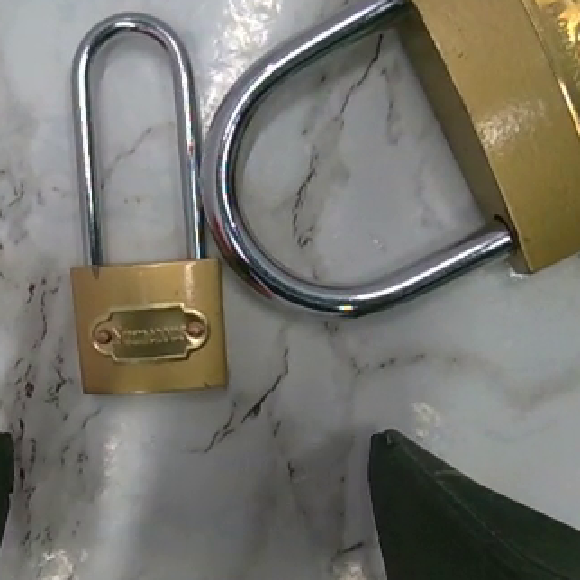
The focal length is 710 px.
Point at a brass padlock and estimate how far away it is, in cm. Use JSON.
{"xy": [148, 319], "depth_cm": 13.8}
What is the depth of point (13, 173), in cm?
14.7
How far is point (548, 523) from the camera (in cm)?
9.4
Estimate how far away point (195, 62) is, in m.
0.142
